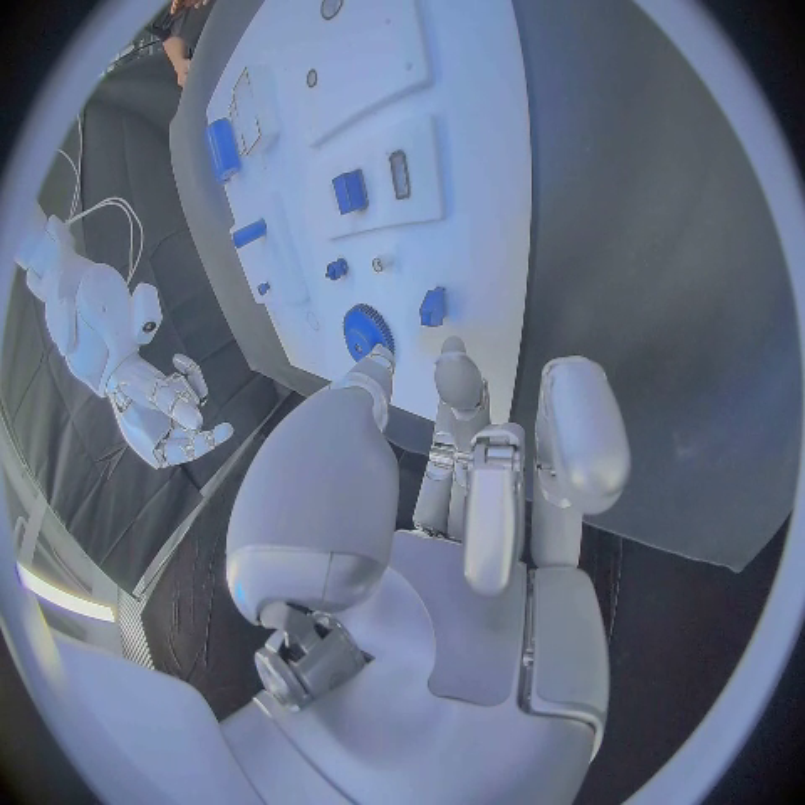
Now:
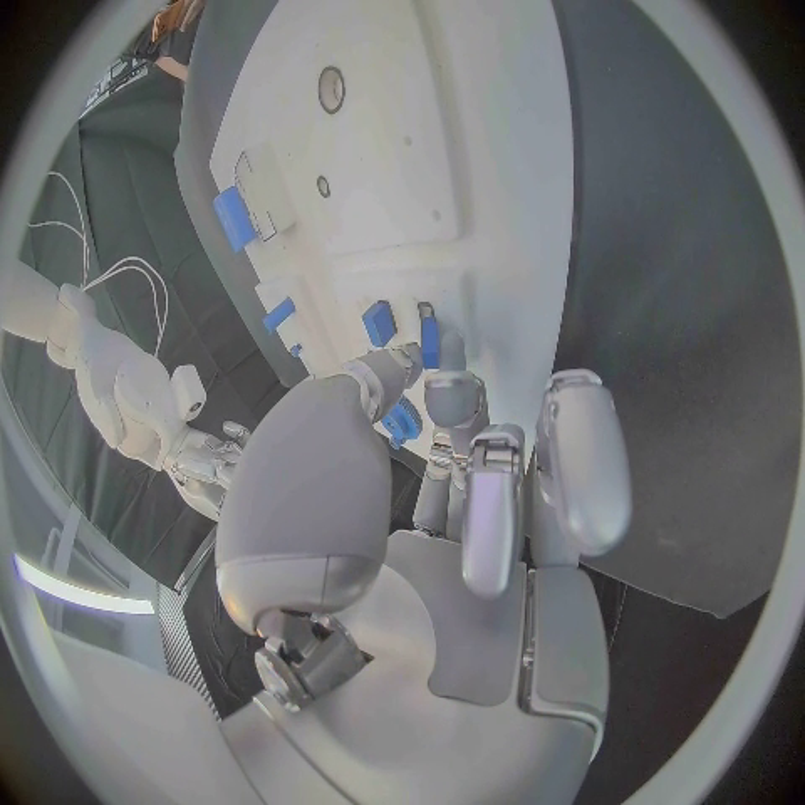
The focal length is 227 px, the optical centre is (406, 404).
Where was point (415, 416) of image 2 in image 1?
[383, 329]
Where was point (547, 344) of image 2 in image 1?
[521, 173]
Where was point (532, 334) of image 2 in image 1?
[505, 166]
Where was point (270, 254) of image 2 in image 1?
[250, 183]
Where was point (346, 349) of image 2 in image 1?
[314, 269]
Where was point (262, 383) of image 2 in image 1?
[233, 379]
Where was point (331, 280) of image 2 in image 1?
[306, 182]
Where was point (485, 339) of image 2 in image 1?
[458, 187]
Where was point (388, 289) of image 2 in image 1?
[361, 160]
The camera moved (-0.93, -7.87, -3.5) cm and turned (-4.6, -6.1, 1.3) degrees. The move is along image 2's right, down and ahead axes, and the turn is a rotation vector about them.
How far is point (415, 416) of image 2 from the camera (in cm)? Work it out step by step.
Same point in image 1: (383, 329)
Lens distortion: too large to triangulate
Estimated depth ≈ 22.8 cm
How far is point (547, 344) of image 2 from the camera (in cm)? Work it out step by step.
Same point in image 1: (521, 173)
Lens distortion: too large to triangulate
Estimated depth ≈ 10.7 cm
